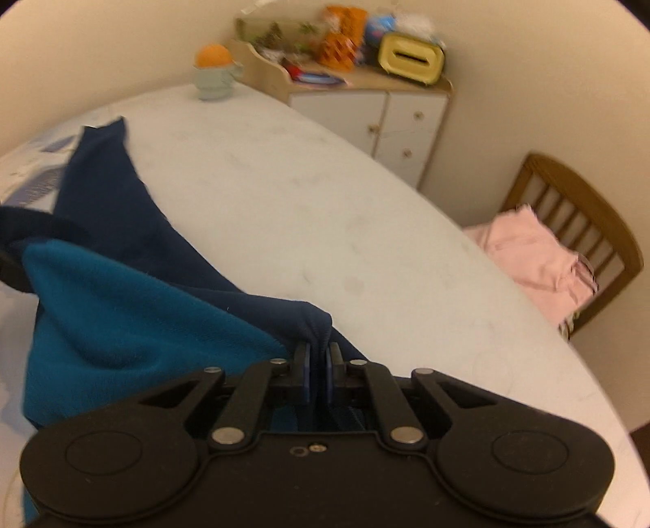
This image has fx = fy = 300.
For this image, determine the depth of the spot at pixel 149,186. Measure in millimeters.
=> It's 301 millimeters away.
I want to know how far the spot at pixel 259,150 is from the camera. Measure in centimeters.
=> Depth: 37.1 centimeters.
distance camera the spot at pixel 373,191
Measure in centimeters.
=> It's 33.8 centimeters away.
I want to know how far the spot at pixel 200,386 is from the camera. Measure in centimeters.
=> About 7.4 centimeters from the camera.
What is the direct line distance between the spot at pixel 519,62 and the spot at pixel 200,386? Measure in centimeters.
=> I'd say 94.2 centimeters.
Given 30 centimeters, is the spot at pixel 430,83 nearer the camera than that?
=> No
